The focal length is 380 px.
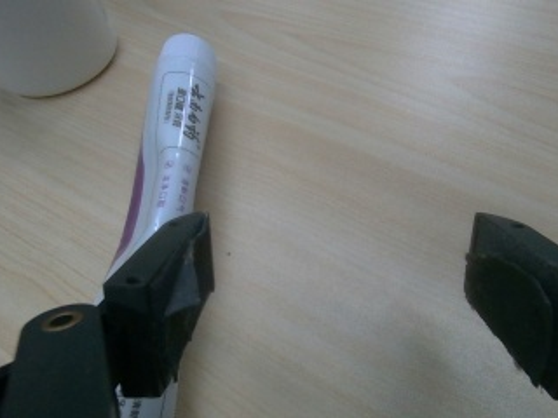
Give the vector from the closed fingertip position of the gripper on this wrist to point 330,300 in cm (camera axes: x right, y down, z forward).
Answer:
(0.2, 2.7, 2.6)

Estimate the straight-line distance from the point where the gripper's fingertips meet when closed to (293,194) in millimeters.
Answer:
53

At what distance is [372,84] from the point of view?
19.0 cm

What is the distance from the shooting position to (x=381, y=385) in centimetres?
12.1

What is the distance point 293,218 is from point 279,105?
66mm

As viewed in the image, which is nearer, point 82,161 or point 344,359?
point 344,359

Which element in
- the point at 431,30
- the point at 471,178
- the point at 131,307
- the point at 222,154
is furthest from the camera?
the point at 431,30

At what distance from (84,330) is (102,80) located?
0.191 meters

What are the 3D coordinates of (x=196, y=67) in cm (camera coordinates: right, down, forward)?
(-3.6, -6.3, 17.0)

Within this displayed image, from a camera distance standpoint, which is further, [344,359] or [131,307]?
[344,359]

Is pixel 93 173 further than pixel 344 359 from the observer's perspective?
Yes

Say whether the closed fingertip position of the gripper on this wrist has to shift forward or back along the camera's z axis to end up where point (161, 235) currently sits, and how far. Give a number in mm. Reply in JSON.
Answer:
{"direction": "back", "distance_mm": 27}

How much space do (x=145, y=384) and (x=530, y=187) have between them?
156 millimetres

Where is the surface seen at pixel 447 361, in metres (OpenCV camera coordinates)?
(0.056, 0.051, 0.121)

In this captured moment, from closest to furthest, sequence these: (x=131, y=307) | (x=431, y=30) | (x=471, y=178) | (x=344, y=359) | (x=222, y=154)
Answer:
(x=131, y=307), (x=344, y=359), (x=471, y=178), (x=222, y=154), (x=431, y=30)

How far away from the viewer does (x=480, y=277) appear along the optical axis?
8.5 cm

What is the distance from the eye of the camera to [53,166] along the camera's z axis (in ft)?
0.620

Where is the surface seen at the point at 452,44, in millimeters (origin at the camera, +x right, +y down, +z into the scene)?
(94, -90, 199)

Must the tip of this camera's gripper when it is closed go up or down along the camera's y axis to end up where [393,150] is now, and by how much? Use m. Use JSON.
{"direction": "up", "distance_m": 0.033}

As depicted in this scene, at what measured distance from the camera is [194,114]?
15.6cm

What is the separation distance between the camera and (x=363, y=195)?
0.158 metres

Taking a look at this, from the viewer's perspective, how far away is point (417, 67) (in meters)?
0.193

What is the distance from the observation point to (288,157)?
0.173 meters

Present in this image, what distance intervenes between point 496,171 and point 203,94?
130mm

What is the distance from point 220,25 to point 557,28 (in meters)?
0.191

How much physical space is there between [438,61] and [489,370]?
0.151 meters

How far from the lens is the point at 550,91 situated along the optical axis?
0.174 metres
